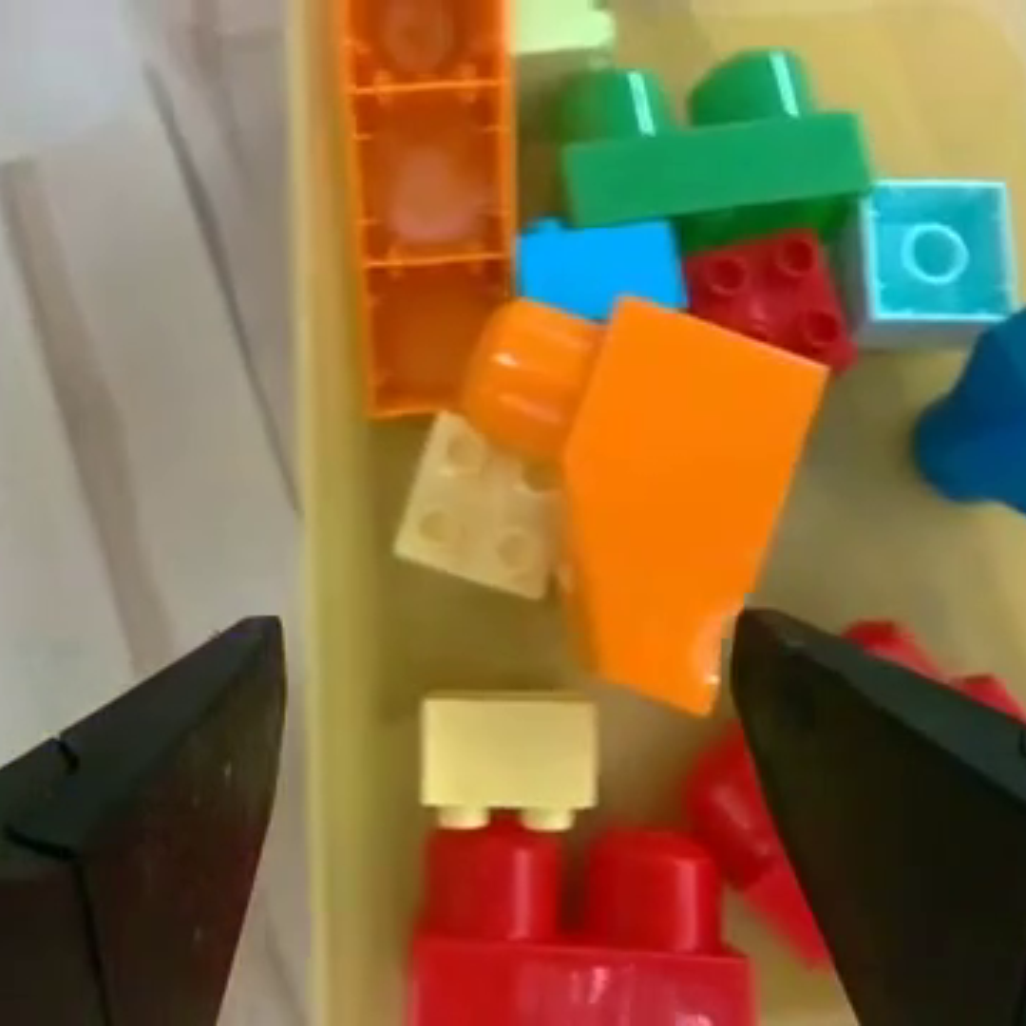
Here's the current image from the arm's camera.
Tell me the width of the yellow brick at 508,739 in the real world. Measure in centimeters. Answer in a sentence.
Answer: The yellow brick at 508,739 has a width of 2.0 centimeters.
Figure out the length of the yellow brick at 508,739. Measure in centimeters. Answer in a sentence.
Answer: Physically, the yellow brick at 508,739 is about 3.2 centimeters in length.
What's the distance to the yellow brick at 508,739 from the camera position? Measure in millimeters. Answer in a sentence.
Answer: From the viewpoint of this photo, the yellow brick at 508,739 is 170 millimeters away.
